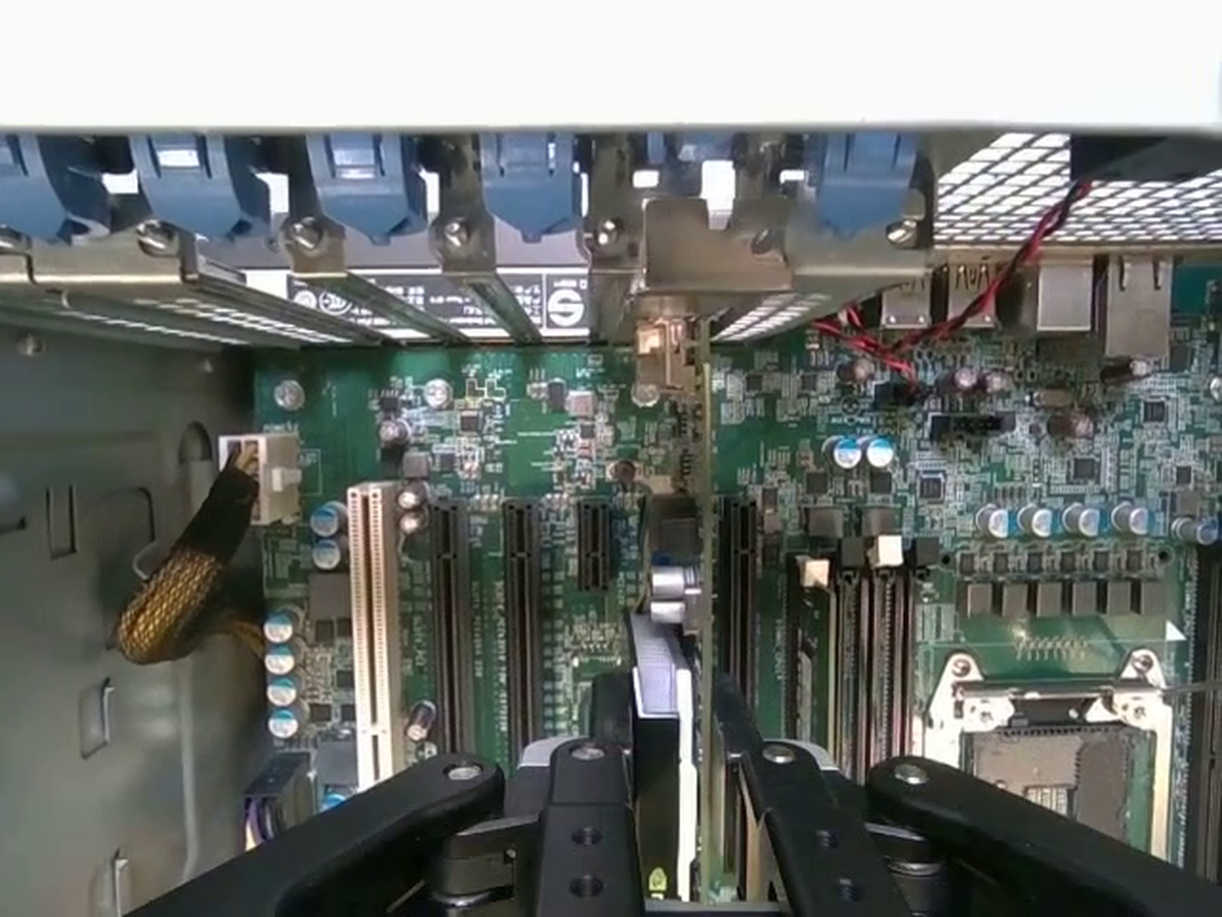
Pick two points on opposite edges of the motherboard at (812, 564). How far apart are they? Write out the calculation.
True size ≈ 27.4 cm
Edge pixels: (264, 564), (1200, 564)
Size in the image = 1200 − 264 = 936 px
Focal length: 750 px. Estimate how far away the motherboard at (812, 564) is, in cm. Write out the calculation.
Depth = focal length × true size ÷ size in the image = 750 × 27.4 ÷ 936 = 22.0 cm
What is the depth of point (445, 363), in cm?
21.1
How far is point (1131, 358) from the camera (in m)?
0.189
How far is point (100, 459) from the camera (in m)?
0.156
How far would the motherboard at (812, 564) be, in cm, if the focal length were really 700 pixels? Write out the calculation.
Depth = focal length × true size ÷ size in the image = 700 × 27.4 ÷ 936 = 20.5 cm
